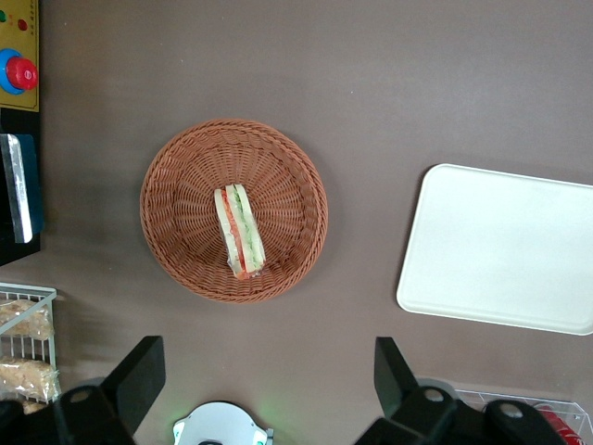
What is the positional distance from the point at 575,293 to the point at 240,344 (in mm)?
615

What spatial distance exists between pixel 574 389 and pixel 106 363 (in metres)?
0.909

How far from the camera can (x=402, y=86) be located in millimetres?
556

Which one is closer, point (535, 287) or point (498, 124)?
point (498, 124)

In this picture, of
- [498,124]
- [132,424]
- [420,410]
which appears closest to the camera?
[420,410]

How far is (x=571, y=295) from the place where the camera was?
2.090 feet

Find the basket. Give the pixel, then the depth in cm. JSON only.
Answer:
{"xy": [185, 177], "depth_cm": 58.7}

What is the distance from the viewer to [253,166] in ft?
1.895

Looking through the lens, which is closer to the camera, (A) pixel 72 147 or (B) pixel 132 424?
(B) pixel 132 424

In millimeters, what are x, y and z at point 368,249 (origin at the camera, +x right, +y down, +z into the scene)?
(120, 39, 625)

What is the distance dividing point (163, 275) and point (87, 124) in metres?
0.281

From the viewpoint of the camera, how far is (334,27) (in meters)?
0.537

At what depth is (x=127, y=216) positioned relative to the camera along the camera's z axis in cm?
62.0

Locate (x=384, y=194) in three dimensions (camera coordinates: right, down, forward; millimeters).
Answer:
(142, -55, 600)

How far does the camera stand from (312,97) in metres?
0.564

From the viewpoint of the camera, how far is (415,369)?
686mm

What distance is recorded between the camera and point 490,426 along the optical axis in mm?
95

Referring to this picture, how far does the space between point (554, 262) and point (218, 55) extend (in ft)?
2.168
